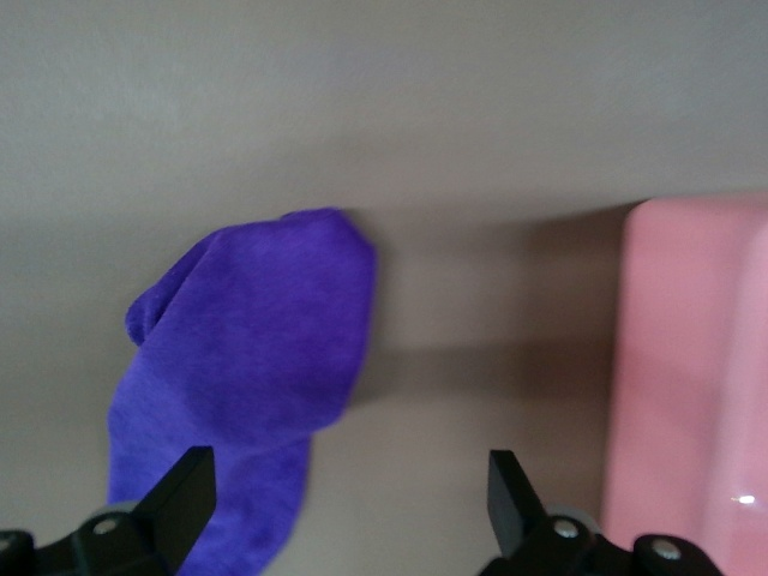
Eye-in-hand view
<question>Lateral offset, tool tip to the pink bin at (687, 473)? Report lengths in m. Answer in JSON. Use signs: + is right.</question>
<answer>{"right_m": 0.141}</answer>
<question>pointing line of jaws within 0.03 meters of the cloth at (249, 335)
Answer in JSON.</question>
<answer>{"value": false}</answer>
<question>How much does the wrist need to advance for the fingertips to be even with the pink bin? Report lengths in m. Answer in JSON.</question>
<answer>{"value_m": 0.032}</answer>
